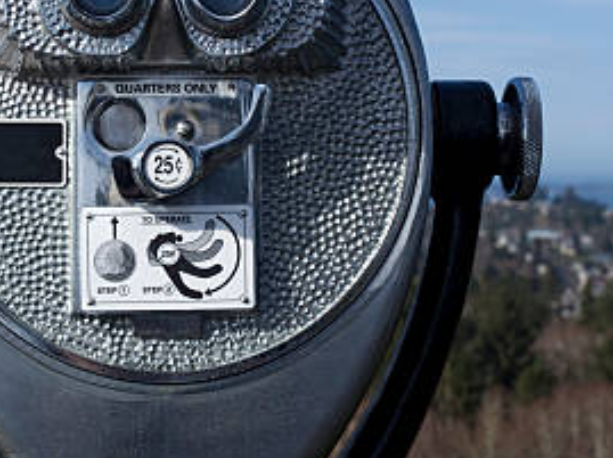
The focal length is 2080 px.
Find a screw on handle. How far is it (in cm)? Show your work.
Pixel: (520, 137)
Opposite edges: (520, 201), (522, 78)
Apparent span = √((522 − 520)² + (201 − 78)²) = 123 px
Actual span ≈ 7.1 cm
Depth = focal length × actual span / apparent span = 2080 × 7.1 / 123 = 120.1 cm
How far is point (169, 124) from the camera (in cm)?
111.5
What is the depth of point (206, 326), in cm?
110.6
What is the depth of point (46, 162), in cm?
111.4
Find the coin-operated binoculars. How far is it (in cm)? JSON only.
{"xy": [165, 301], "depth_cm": 110.2}
